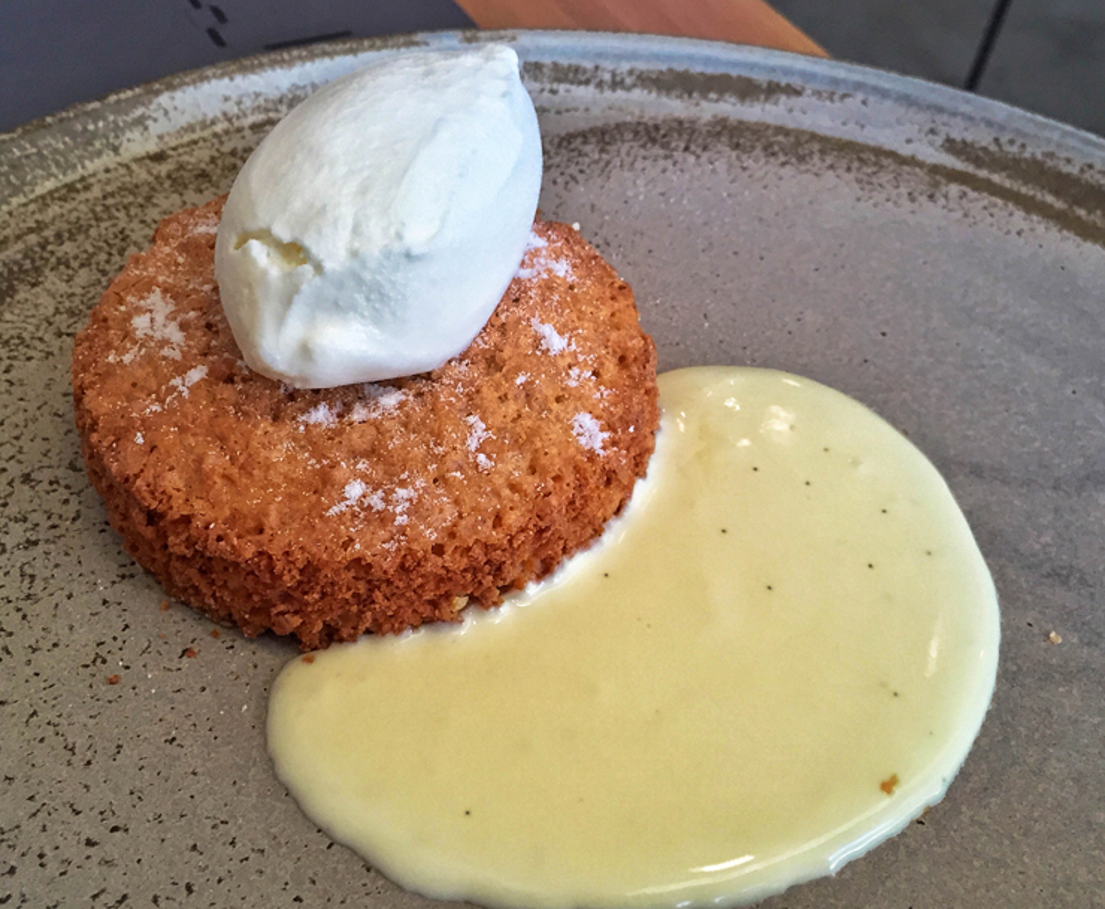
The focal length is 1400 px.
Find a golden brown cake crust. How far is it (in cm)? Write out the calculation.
Position in the image: (360, 450)
Edges: (87, 454), (651, 436)
Size in the image = sqrt((651 - 87)^2 + (454 - 436)^2) = 564 px
Real size ≈ 8.1 cm
Distance = focal length * real size / size in the image = 1400 * 8.1 / 564 = 20.1 cm
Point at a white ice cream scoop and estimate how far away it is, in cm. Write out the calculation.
Position in the image: (383, 218)
Edges: (254, 367), (517, 57)
Size in the image = sqrt((517 - 254)^2 + (367 - 57)^2) = 407 px
Real size ≈ 5.6 cm
Distance = focal length * real size / size in the image = 1400 * 5.6 / 407 = 19.3 cm
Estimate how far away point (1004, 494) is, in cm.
22.9
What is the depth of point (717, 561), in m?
0.214
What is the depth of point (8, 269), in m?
0.240
